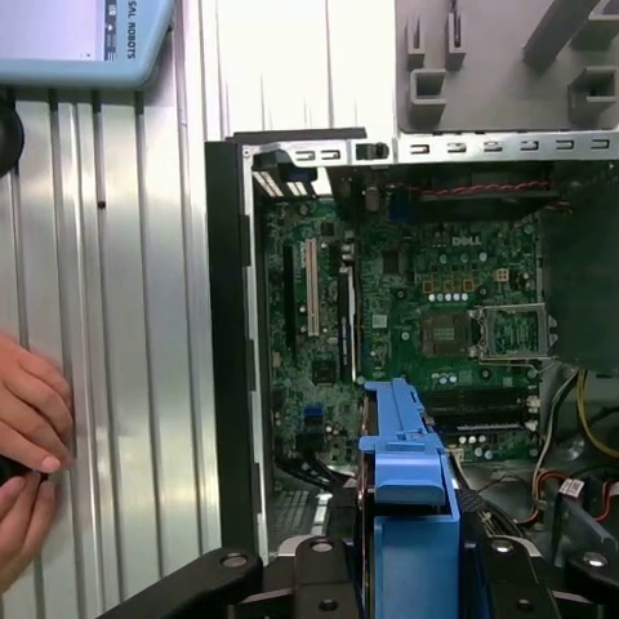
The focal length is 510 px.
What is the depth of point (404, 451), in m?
0.15
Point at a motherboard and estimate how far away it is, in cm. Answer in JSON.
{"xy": [377, 297], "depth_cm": 46.6}
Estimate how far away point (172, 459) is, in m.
0.48
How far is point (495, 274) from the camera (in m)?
0.46
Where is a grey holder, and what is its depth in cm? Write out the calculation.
Pixel: (485, 65)
Opposite edges: (399, 66), (618, 66)
Size in pixels = 618 - 399 = 219 px
Physical size ≈ 19.0 cm
Distance = focal length × physical size / size in pixels = 510 × 19.0 / 219 = 44.2 cm
